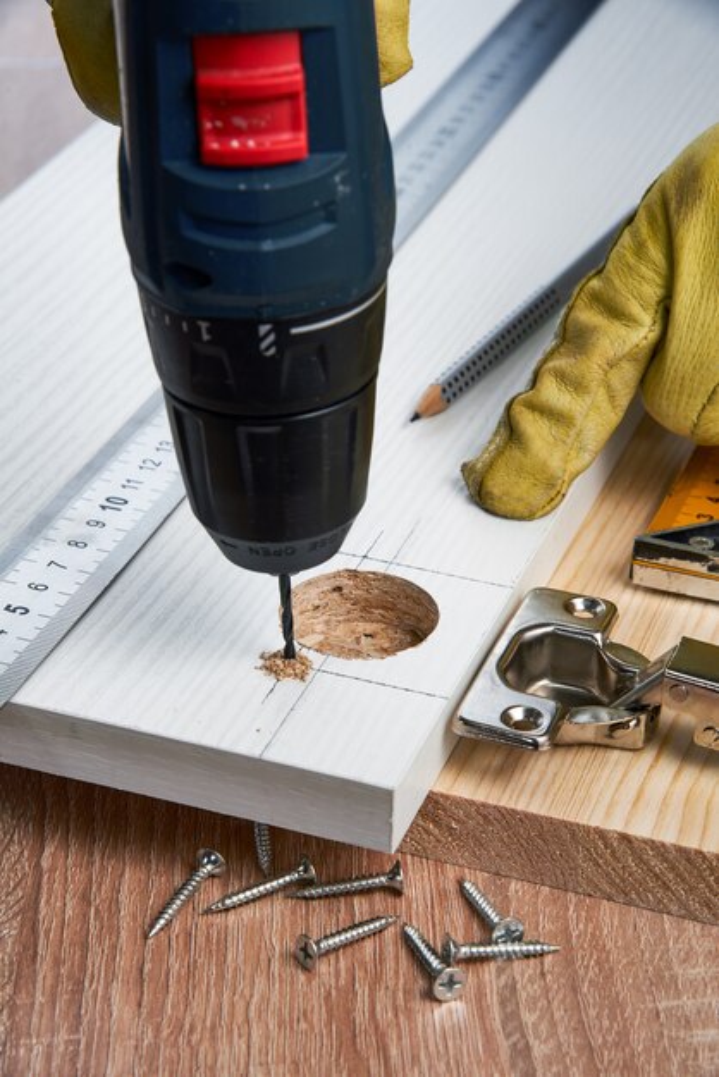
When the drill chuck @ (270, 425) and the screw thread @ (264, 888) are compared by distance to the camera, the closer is the drill chuck.
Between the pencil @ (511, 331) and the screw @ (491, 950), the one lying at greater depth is the pencil.
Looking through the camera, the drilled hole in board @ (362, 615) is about 0.672 meters away.
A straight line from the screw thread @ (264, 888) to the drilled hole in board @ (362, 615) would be 0.081 meters long.
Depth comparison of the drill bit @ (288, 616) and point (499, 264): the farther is point (499, 264).
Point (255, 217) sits 0.515 meters from the camera.
